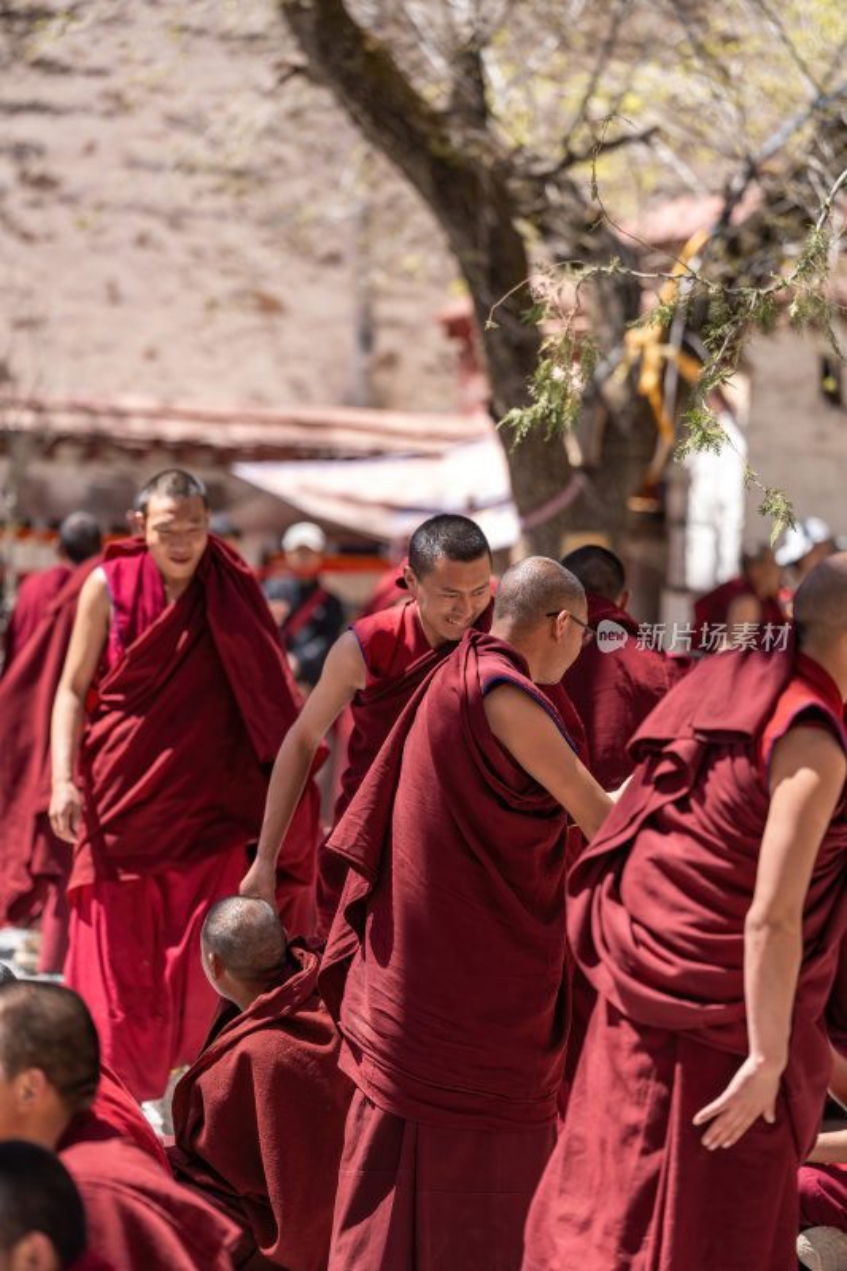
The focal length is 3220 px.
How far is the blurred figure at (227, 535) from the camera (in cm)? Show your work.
Endpoints: (212, 513), (239, 553)
Real span ~ 22.9 cm
Span in the image = sqrt((239 - 212)**2 + (553 - 513)**2) = 48 px
Depth = focal length * real span / span in the image = 3220 * 22.9 / 48 = 1536.2 cm
